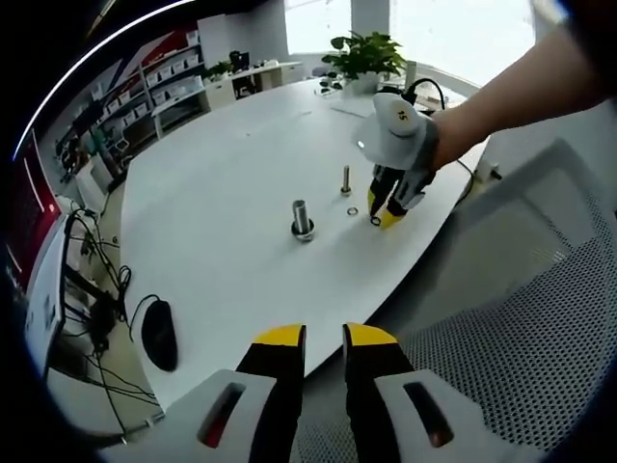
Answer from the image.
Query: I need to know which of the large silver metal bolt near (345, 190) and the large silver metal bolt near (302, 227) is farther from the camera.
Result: the large silver metal bolt near (345, 190)
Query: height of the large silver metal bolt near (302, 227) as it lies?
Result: 2.6 in
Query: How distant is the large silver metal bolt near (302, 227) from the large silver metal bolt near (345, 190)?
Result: 4.8 in
